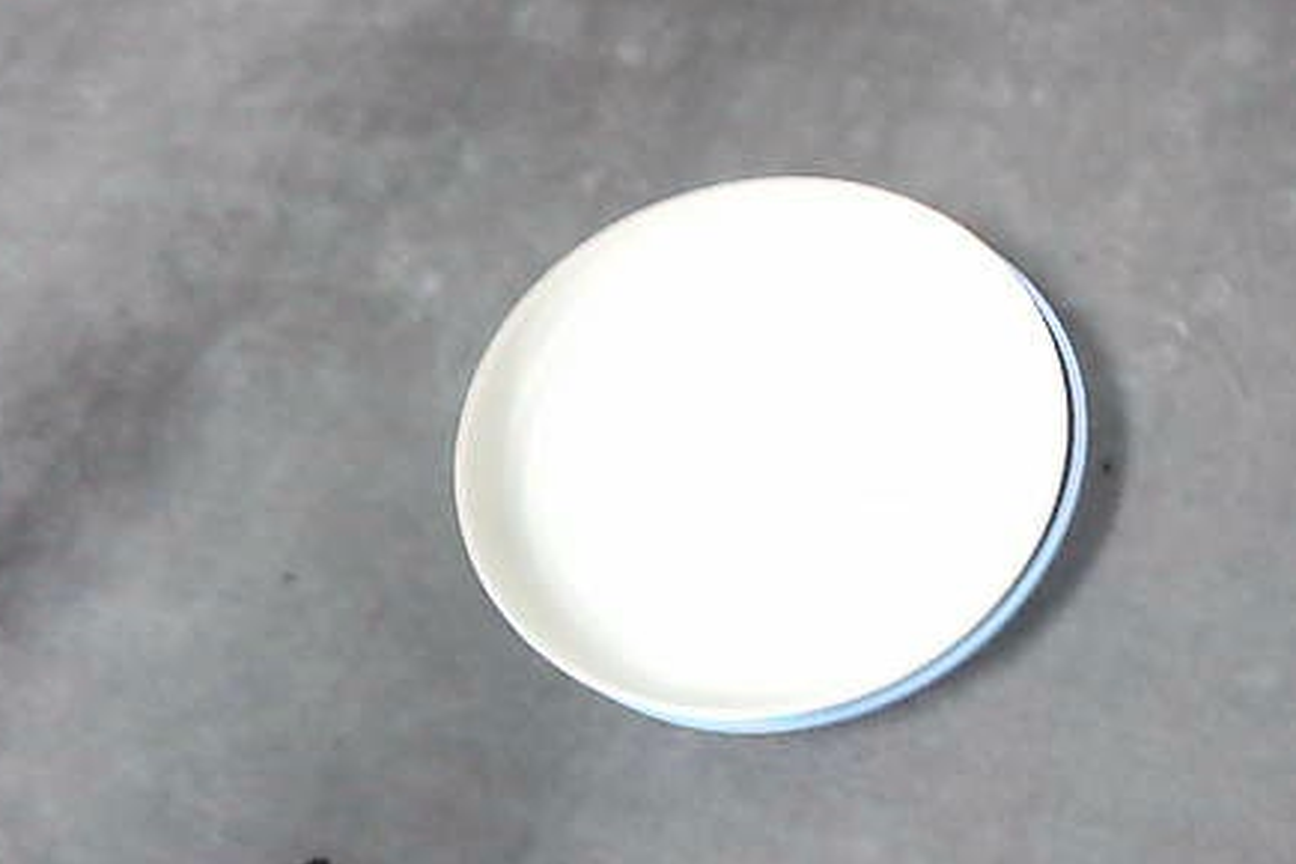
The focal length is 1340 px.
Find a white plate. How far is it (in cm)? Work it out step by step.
Pixel: (770, 442)
Edge pixels: (559, 663), (980, 242)
Size in the image = √((980 - 559)² + (663 - 242)²) = 595 px
Actual size ≈ 19.9 cm
Depth = focal length · actual size / size in the image = 1340 · 19.9 / 595 = 44.8 cm
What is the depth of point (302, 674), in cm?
47.7
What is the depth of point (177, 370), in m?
0.560
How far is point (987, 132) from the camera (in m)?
0.518
